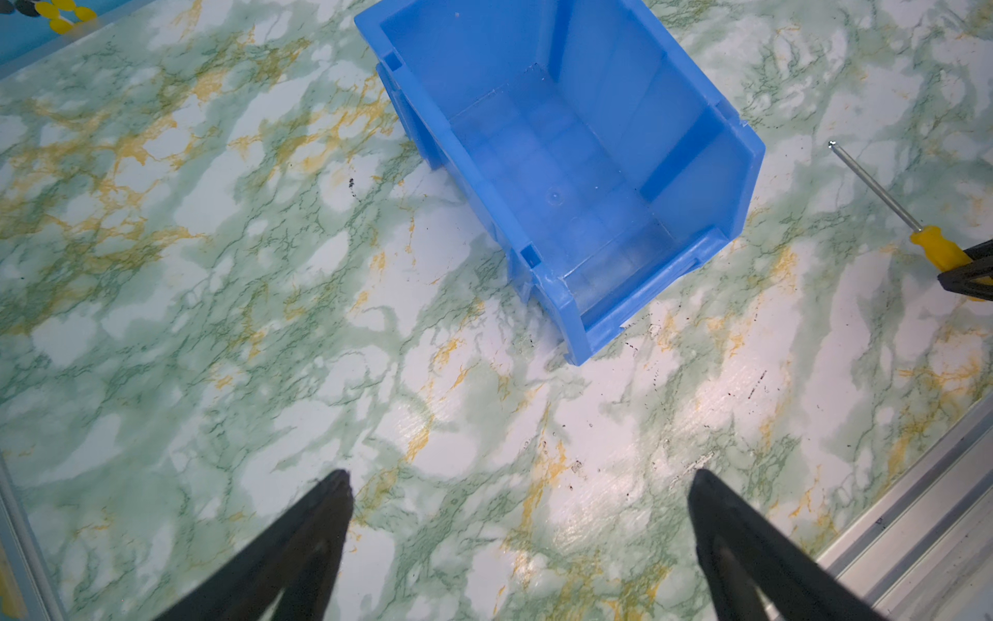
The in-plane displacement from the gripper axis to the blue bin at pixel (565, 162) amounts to 0.056 metres right and 0.048 metres up.
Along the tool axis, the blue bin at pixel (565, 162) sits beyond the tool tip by 0.268 metres.
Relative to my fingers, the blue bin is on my right.
